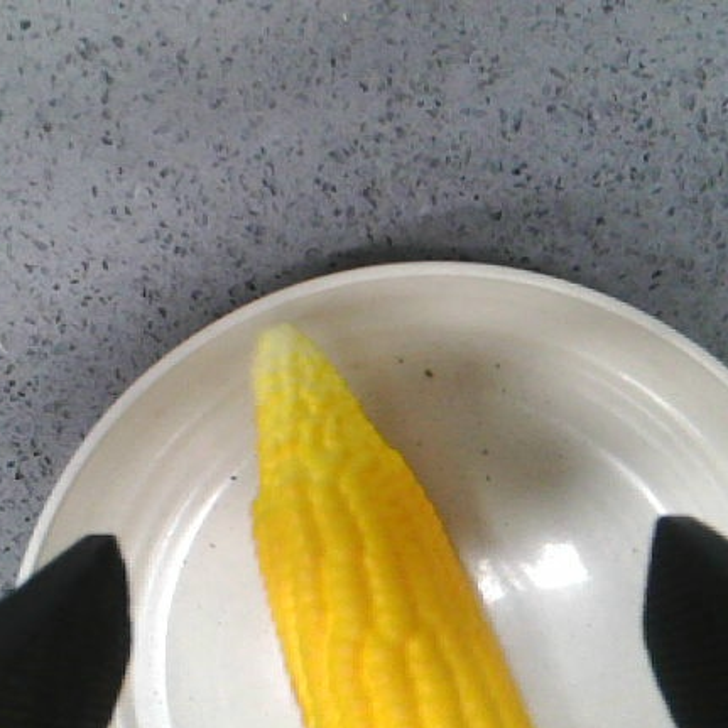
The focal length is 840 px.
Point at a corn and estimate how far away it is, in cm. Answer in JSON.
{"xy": [402, 684], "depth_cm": 14.7}
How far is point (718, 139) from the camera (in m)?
0.212
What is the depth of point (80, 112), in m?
0.216
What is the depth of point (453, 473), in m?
0.207
